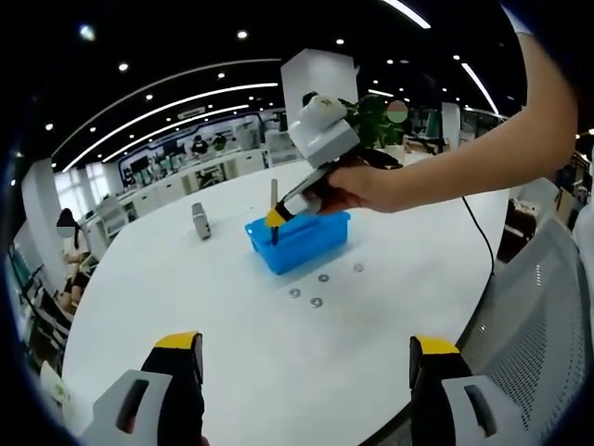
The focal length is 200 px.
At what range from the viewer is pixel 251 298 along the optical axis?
273mm

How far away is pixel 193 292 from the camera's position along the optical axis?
29.2 cm

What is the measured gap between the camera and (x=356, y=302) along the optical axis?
0.247m

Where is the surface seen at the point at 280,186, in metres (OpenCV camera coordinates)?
(-0.105, -0.215, 0.734)

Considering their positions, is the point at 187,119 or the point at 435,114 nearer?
the point at 435,114

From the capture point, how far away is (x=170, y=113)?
3.455 m

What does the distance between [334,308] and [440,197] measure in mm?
189

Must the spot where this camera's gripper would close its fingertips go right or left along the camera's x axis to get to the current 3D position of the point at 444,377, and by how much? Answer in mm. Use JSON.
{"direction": "right", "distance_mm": 52}

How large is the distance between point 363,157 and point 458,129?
6554mm

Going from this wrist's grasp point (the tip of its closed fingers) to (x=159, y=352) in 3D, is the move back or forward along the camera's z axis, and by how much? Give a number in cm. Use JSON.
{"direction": "back", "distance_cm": 5.3}

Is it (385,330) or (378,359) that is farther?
(385,330)

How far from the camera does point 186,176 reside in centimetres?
227.9

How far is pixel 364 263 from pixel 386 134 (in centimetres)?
53.0

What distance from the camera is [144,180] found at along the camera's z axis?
12.438 ft

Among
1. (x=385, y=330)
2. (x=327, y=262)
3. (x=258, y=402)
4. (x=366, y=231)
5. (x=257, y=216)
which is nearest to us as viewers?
(x=258, y=402)

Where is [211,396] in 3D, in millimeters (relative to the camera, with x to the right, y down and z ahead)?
(-106, 170, 145)

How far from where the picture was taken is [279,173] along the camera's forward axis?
948mm

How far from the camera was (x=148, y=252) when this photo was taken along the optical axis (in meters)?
0.436

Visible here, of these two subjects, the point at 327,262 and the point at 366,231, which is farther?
the point at 366,231

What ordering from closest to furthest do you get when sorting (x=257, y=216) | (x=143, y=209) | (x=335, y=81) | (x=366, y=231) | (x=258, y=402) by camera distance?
(x=258, y=402) < (x=366, y=231) < (x=257, y=216) < (x=143, y=209) < (x=335, y=81)

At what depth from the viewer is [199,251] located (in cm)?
40.4

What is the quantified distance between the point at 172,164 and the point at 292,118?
11.496 ft

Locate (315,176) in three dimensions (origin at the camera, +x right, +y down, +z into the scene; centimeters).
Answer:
(0.8, -7.5, 21.7)

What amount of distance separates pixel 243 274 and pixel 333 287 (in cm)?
15.4

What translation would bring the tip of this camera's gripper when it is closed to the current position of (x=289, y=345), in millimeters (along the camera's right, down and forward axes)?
(-25, 61, 89)

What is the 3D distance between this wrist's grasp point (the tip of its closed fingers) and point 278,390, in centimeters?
10.7

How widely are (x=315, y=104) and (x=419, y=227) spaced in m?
0.339
